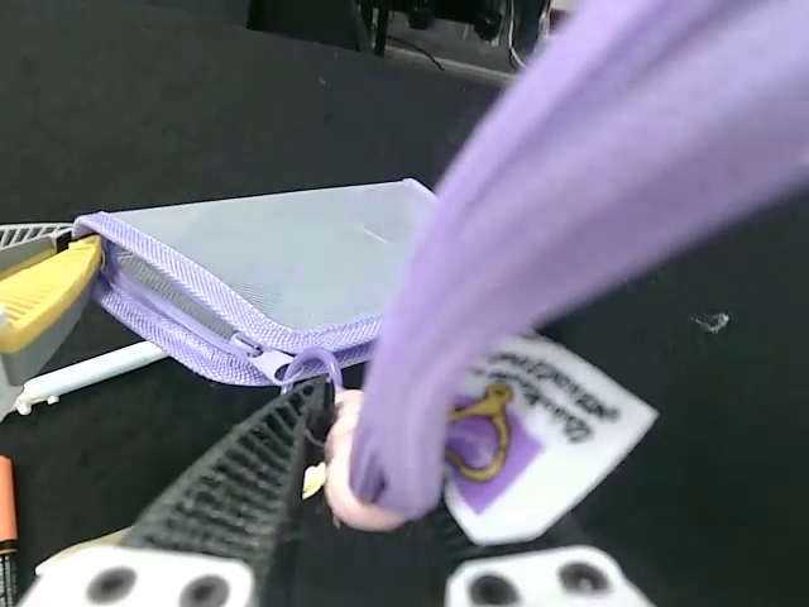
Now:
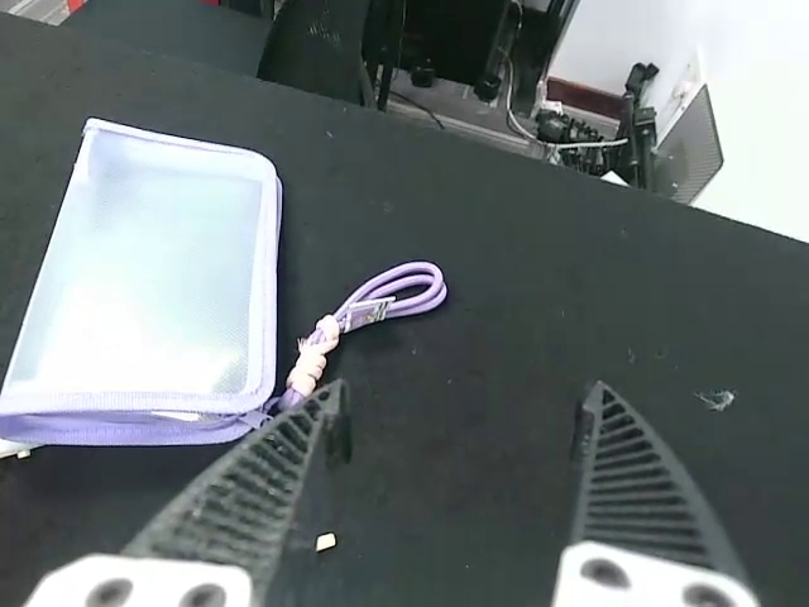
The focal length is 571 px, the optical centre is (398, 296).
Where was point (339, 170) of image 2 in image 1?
[333, 116]
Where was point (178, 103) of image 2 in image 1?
[169, 58]
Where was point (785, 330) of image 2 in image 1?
[783, 251]
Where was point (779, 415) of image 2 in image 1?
[775, 333]
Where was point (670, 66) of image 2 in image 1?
out of view
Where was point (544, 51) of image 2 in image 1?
out of view
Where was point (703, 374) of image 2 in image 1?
[699, 298]
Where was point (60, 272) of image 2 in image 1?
hidden
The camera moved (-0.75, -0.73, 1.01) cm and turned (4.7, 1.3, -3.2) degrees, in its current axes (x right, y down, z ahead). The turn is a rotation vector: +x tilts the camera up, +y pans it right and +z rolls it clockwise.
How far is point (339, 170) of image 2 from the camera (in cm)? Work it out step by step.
Same point in image 1: (333, 116)
Lens distortion: small
With the camera's turn undone = (333, 116) rotated by (-4.7, -1.3, 3.2) degrees = (330, 162)
Parallax in x = 330 − 339 = -9 px, too small to triangulate
Depth by eye ≈ 41.0 cm
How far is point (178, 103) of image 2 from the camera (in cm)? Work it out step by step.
Same point in image 1: (169, 58)
Lens distortion: small
With the camera's turn undone = (169, 58) rotated by (-4.7, -1.3, 3.2) degrees = (173, 97)
Parallax in y = 97 − 103 = -6 px, too small to triangulate
Depth by eye ≈ 42.0 cm
